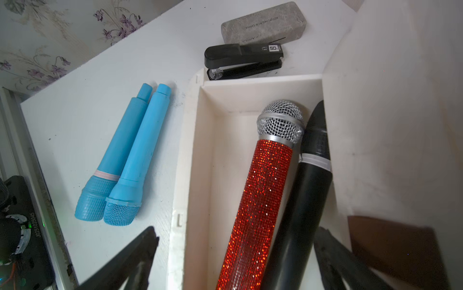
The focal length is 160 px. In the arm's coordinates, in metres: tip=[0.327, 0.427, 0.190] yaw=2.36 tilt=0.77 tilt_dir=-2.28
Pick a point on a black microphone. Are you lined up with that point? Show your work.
Black microphone: pixel (290, 253)
Going straight down, the gripper lands at: (237, 223)
Gap right in the picture ≈ 0.046 m
Gap up in the picture ≈ -0.022 m
Picture right, in the arm's axes = (cos(yaw), sin(yaw)) = (cos(2.36), sin(2.36)) = (-0.710, 0.704)
Picture up, in the arm's axes = (-sin(yaw), cos(yaw)) = (-0.704, -0.710)
Move = gap right × picture right + gap up × picture up = 0.046 × (-0.710, 0.704) + (-0.022) × (-0.704, -0.710) = (-0.017, 0.048) m
Target = tip + move = (0.327, 0.427) + (-0.017, 0.048) = (0.310, 0.475) m
Length of the move = √((-0.017)² + 0.048²) = 0.051 m
Lined up (within 0.02 m)? 0.051 ≥ 0.02, so no
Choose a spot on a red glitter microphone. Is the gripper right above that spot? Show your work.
Red glitter microphone: pixel (280, 126)
Going straight down, the gripper lands at: (237, 223)
Gap right in the picture ≈ 0.043 m
Gap up in the picture ≈ 0.086 m
Picture right, in the arm's axes = (cos(yaw), sin(yaw)) = (cos(2.36), sin(2.36)) = (-0.710, 0.704)
Picture up, in the arm's axes = (-sin(yaw), cos(yaw)) = (-0.704, -0.710)
Move = gap right × picture right + gap up × picture up = 0.043 × (-0.710, 0.704) + 0.086 × (-0.704, -0.710) = (-0.091, -0.031) m
Target = tip + move = (0.327, 0.427) + (-0.091, -0.031) = (0.236, 0.396) m
Length of the move = √((-0.091)² + (-0.031)²) = 0.096 m
Lined up (within 0.02 m)? 0.096 ≥ 0.02, so no
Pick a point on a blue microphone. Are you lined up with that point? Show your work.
Blue microphone: pixel (124, 198)
Going straight down, the gripper lands at: (237, 223)
Gap right in the picture ≈ -0.172 m
Gap up in the picture ≈ 0.018 m
Picture right, in the arm's axes = (cos(yaw), sin(yaw)) = (cos(2.36), sin(2.36)) = (-0.710, 0.704)
Picture up, in the arm's axes = (-sin(yaw), cos(yaw)) = (-0.704, -0.710)
Move = gap right × picture right + gap up × picture up = -0.172 × (-0.710, 0.704) + 0.018 × (-0.704, -0.710) = (0.109, -0.134) m
Target = tip + move = (0.327, 0.427) + (0.109, -0.134) = (0.436, 0.293) m
Length of the move = √(0.109² + (-0.134)²) = 0.173 m
Lined up (within 0.02 m)? 0.173 ≥ 0.02, so no
